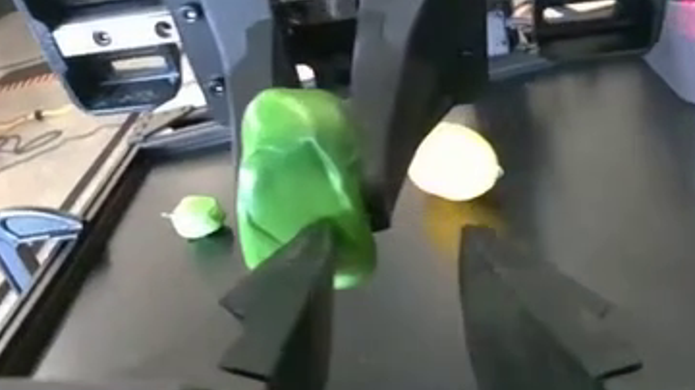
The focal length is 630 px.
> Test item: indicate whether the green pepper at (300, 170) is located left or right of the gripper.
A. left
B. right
A. left
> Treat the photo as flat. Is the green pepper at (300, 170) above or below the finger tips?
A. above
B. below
A. above
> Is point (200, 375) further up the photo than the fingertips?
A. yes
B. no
B. no
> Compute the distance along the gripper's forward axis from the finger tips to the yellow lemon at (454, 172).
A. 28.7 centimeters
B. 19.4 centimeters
A. 28.7 centimeters
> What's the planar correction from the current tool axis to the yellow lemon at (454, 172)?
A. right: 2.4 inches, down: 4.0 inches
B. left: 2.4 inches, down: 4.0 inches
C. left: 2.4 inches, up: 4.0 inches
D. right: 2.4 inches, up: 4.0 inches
A. right: 2.4 inches, down: 4.0 inches
